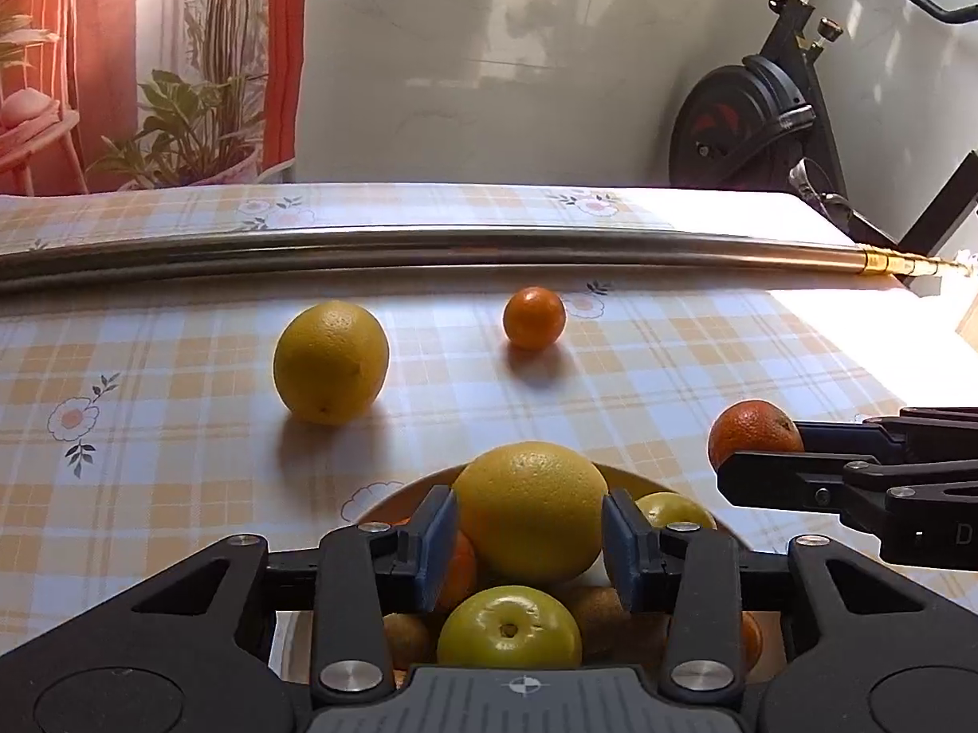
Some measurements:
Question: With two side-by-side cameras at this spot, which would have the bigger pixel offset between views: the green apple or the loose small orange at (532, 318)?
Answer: The green apple

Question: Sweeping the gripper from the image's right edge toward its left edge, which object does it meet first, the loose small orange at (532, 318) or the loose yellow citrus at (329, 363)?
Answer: The loose small orange

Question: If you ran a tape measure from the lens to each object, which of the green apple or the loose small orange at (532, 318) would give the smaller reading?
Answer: The green apple

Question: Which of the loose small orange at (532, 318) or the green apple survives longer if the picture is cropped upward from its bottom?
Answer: The loose small orange

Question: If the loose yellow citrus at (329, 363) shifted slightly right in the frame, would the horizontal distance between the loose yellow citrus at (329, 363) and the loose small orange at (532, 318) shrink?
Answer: Yes

